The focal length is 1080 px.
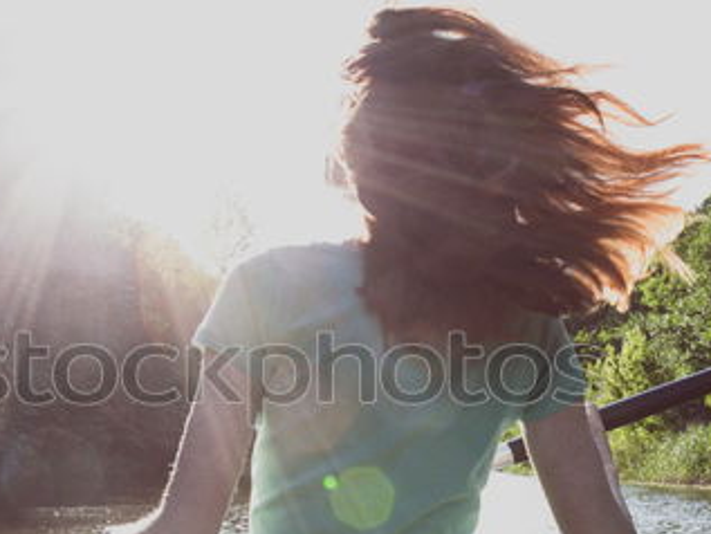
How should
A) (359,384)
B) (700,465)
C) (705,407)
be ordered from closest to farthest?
(359,384) → (700,465) → (705,407)

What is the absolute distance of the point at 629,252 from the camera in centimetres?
160

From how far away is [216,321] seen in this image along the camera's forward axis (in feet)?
4.81

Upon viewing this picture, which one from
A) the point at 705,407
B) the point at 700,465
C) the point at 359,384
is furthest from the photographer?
the point at 705,407

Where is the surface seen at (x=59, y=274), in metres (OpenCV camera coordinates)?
(-8.25, 0.23, 29.20)

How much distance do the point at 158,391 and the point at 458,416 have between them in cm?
3194

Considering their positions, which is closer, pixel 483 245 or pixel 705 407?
pixel 483 245

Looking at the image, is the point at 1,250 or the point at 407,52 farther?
the point at 1,250

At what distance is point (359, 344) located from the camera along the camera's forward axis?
1.45 meters

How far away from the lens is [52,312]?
28.8 m

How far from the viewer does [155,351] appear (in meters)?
33.8

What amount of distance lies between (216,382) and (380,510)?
0.93 feet

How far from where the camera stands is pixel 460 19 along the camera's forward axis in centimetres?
152

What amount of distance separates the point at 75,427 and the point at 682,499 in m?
14.8

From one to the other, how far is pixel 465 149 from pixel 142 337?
32.4 m

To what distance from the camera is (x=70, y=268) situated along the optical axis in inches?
1167

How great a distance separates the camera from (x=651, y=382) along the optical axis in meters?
36.0

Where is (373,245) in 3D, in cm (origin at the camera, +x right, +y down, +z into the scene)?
(2, -3, 150)

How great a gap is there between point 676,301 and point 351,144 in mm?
38591

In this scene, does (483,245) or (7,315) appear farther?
(7,315)

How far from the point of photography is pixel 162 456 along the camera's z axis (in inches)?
1189

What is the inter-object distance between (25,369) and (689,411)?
870 inches

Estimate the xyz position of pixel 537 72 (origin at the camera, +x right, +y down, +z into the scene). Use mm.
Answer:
(235, -254, 1520)
